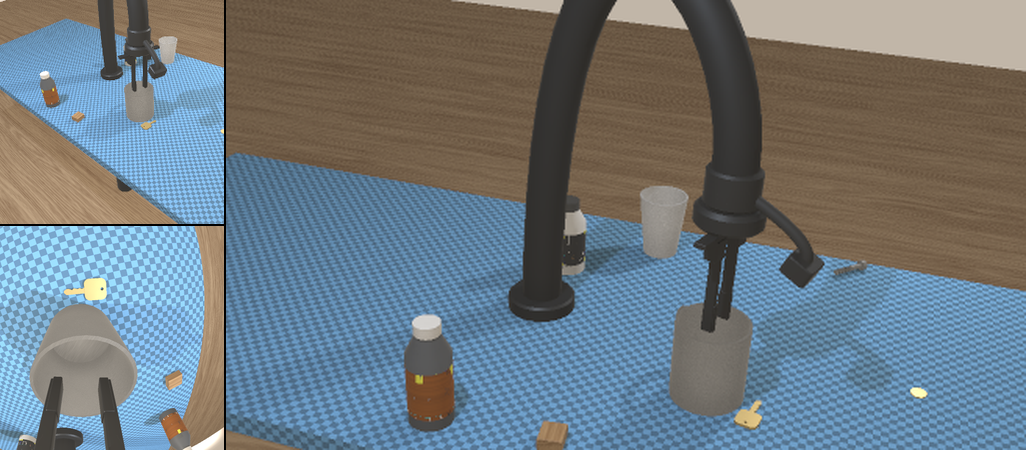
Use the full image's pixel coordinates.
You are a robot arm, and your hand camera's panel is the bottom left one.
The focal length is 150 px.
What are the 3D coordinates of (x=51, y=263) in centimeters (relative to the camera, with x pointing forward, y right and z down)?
(15.2, -6.9, -9.0)

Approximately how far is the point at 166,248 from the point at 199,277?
7.8 centimetres

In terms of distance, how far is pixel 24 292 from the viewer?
15.8cm

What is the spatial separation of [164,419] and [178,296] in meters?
0.287

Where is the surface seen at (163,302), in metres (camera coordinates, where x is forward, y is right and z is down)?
(0.208, 0.077, -0.051)

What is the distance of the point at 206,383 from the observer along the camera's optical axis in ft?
5.250

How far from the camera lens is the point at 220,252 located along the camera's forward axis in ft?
3.059

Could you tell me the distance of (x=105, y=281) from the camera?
0.174 m

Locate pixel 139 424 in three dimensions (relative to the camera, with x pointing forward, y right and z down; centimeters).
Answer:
(34.0, 8.1, 22.0)

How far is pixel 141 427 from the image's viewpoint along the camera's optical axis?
35.0 centimetres

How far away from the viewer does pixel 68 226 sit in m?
0.137

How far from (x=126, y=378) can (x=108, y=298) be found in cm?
10.3

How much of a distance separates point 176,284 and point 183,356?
0.134m

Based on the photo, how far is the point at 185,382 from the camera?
30.3 cm

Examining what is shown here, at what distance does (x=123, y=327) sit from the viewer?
0.210 metres

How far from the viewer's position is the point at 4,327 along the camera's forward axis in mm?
169

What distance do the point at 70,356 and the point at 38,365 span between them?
88mm
